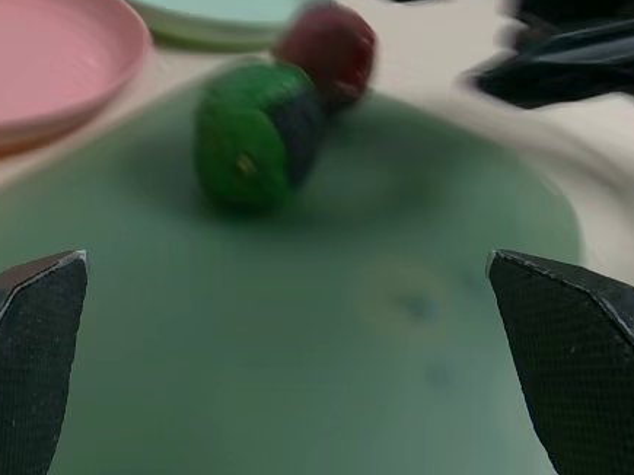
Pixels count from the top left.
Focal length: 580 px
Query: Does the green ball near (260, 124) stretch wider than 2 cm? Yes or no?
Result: Yes.
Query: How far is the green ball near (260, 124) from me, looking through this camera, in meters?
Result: 0.211 m.
